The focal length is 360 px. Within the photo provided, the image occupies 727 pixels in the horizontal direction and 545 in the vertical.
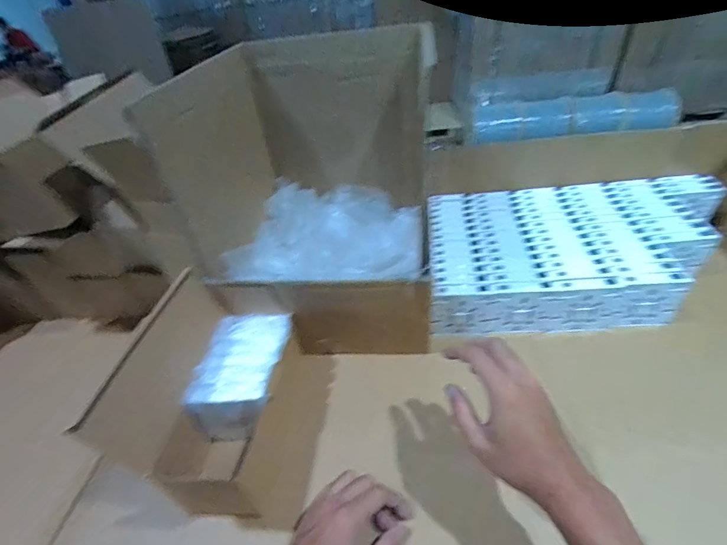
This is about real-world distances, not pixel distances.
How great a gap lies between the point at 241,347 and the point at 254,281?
0.086 metres

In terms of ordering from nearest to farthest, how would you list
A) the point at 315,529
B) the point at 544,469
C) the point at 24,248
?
1. the point at 544,469
2. the point at 315,529
3. the point at 24,248

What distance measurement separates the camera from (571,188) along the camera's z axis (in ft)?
2.274

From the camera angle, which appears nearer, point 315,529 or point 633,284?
point 315,529

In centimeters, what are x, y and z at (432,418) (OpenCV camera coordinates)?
(8.9, 19.0, 46.7)

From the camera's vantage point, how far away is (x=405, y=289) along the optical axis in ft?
1.475

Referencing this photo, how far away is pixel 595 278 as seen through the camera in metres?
0.512

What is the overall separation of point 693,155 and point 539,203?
0.301m

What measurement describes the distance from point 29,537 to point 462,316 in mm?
679

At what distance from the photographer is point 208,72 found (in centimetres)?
48.0

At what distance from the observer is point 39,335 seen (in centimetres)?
63.3

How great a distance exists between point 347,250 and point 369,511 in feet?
1.163

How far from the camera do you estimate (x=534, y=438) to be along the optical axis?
28.4 cm

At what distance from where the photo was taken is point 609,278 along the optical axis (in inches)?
20.07

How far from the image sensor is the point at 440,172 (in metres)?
0.703

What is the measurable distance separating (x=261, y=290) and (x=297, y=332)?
90 millimetres

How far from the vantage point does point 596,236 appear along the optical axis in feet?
1.902

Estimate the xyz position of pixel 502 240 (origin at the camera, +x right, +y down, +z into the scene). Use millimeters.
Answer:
(228, -52, 593)

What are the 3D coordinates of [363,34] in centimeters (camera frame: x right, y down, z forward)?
(0.0, -37.4, 56.6)

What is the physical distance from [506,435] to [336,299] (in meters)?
0.263

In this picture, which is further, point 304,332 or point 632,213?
point 632,213

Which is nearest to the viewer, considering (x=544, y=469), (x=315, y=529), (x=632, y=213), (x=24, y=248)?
(x=544, y=469)
